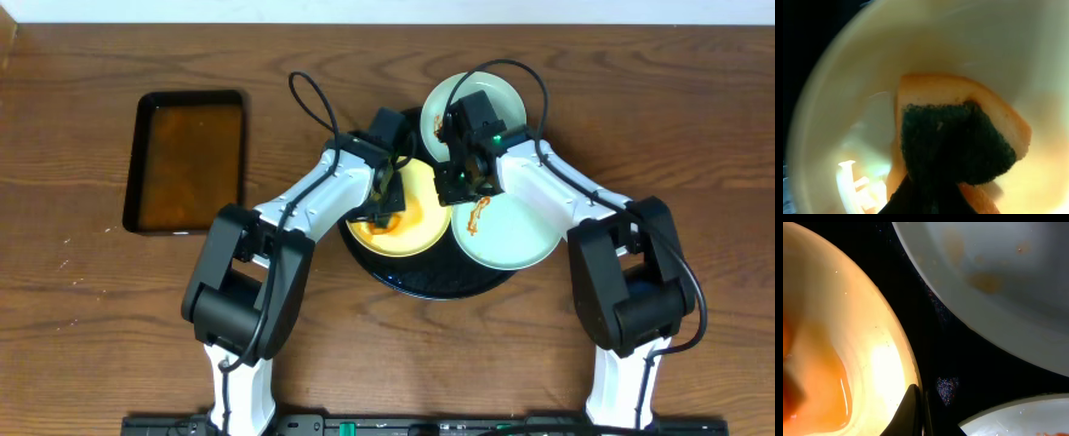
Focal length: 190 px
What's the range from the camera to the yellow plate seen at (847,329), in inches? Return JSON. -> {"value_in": 4.3}
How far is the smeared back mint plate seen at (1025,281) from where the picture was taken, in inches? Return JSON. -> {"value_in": 3.2}
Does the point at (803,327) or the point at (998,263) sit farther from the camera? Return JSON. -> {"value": "point at (803,327)"}
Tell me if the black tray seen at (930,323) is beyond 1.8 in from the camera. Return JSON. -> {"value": true}
